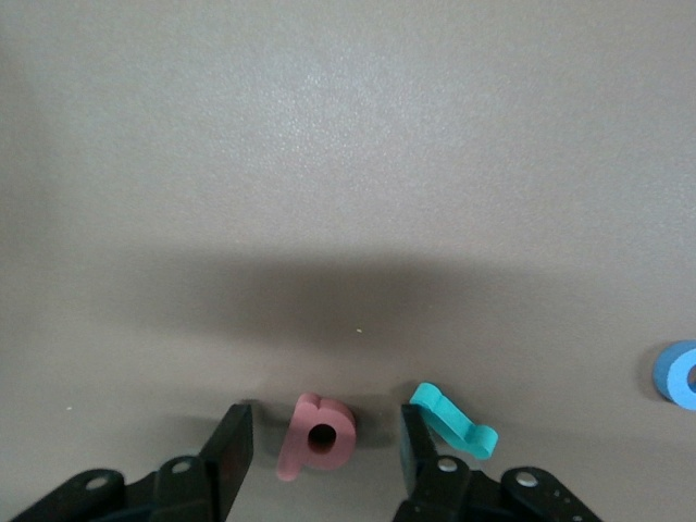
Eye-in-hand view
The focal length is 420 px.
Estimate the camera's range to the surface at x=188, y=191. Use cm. 14.8 cm or so.
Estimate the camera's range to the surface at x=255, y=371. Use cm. 15.6 cm or so.
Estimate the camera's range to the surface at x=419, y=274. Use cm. 15.1 cm or so.
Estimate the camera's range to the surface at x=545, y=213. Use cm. 14.9 cm or so.
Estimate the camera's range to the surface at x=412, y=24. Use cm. 14.0 cm or so.
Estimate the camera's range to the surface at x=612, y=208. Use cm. 14.8 cm or so.
